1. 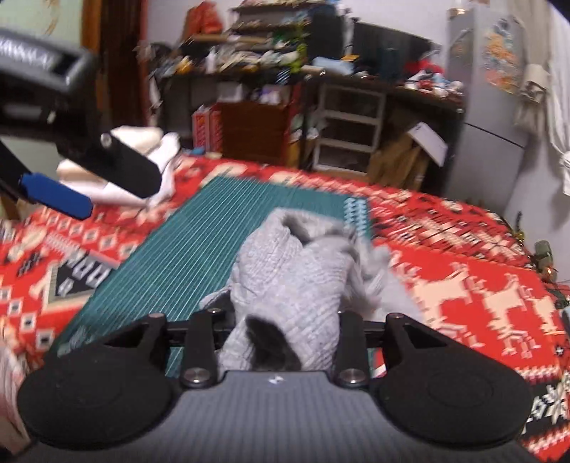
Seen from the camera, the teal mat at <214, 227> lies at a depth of 0.368 meters.
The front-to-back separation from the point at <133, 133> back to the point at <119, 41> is 1.060 meters.
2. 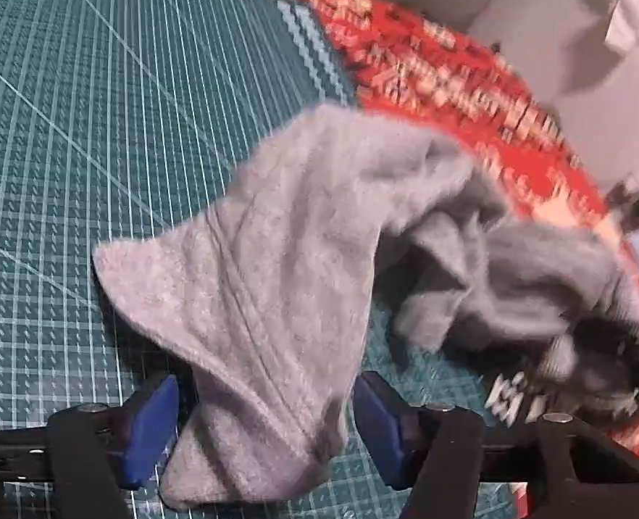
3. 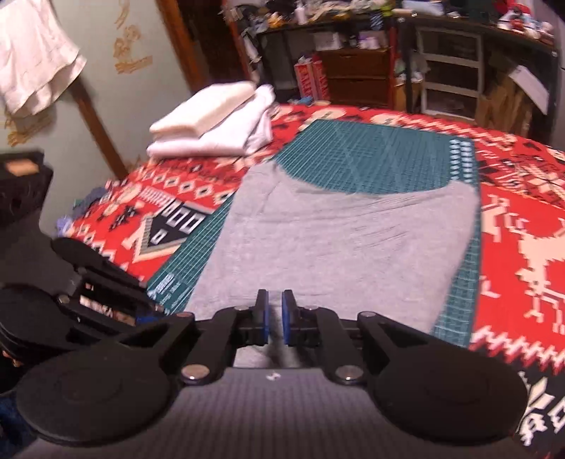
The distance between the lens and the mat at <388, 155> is 0.331 meters.
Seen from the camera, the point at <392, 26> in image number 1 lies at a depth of 1.351 meters.
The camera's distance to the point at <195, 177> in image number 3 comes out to 0.414 meters.
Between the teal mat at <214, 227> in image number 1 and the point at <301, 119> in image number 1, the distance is 1.425 meters.
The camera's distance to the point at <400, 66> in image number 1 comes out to 1.173 meters.
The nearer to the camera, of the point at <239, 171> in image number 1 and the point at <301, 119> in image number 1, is the point at <239, 171> in image number 1.
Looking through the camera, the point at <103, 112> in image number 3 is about 1.129 meters away.
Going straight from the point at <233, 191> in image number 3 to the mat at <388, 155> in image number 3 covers 0.224 meters.
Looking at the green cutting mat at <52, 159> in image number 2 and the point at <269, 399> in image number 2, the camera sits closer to the point at <269, 399> in image number 2.
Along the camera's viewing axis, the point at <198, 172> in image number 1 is 0.537 meters out.
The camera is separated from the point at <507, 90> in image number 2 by 0.620 meters.
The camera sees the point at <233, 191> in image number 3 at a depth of 0.353 meters.
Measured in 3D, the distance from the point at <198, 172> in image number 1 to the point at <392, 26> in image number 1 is 1.910 meters.
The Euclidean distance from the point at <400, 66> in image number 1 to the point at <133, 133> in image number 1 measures 1.437 meters.
